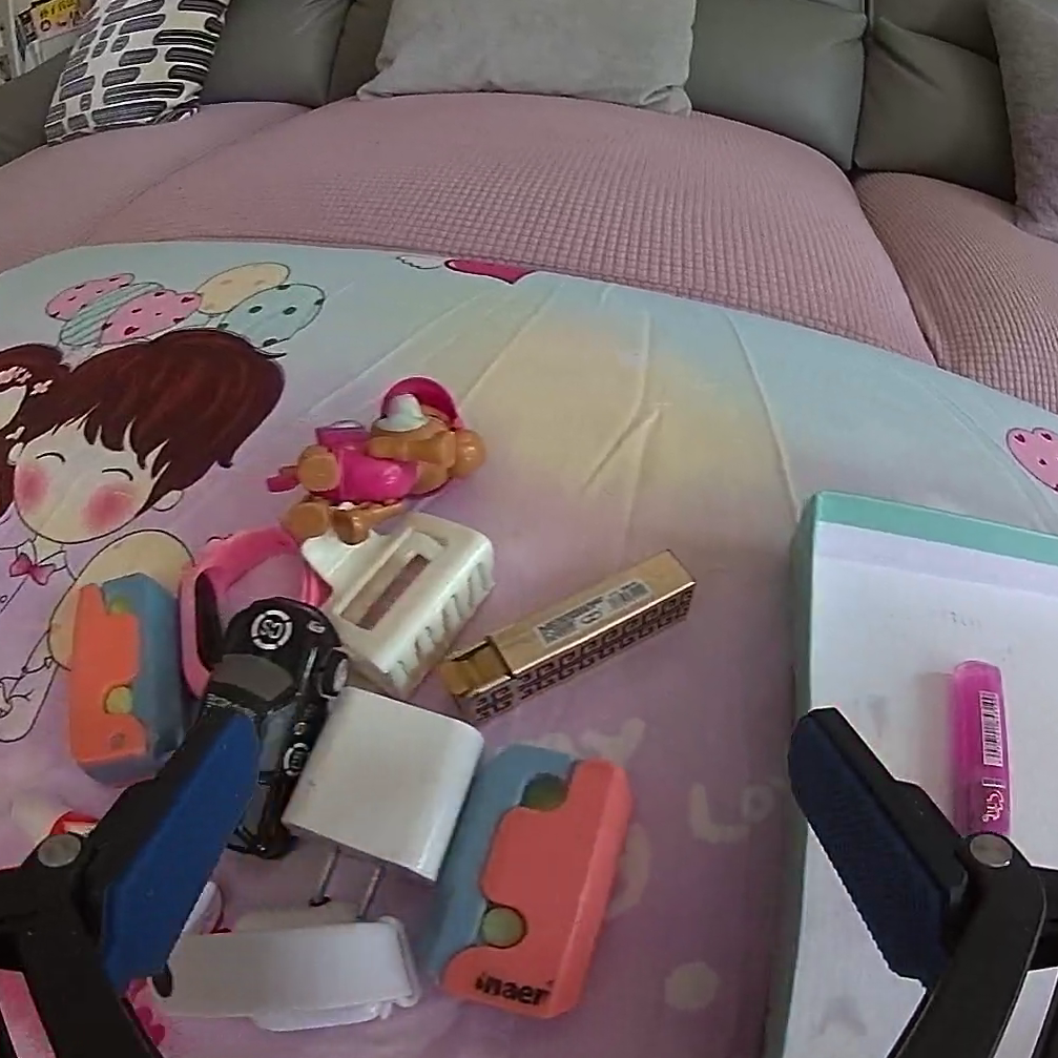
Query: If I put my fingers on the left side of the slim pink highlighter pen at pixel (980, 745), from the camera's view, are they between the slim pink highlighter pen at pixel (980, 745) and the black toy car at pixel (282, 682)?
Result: yes
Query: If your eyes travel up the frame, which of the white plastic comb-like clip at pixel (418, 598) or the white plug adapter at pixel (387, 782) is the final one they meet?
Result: the white plastic comb-like clip
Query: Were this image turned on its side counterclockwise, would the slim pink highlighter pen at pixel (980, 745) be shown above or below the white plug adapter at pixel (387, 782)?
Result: above
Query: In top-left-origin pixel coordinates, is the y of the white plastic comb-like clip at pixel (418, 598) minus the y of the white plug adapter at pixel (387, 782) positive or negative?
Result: negative
